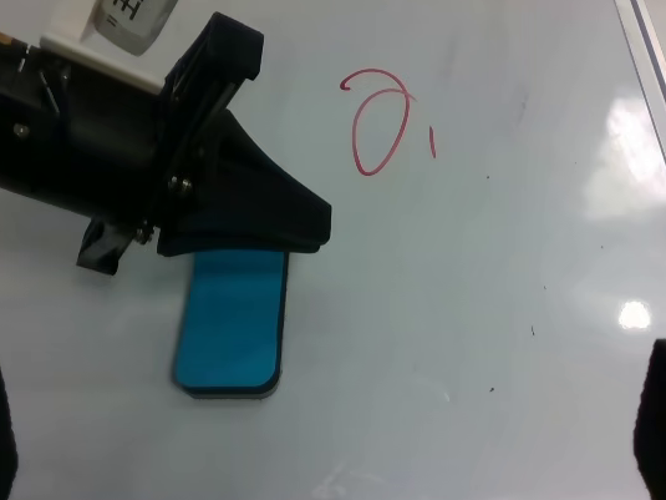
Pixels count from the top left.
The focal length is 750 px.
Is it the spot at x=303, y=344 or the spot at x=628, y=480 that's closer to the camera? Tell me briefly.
The spot at x=628, y=480.

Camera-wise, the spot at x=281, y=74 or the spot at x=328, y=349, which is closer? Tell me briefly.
Looks like the spot at x=328, y=349.

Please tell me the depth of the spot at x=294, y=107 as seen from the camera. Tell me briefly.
That's 47.5 cm.

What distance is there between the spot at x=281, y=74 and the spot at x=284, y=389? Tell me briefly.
They're about 22.4 cm apart.

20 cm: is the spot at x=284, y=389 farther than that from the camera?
yes

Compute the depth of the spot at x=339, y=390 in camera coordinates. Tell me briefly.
That's 36.2 cm.

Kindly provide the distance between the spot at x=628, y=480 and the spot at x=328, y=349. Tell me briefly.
I get 14.4 cm.

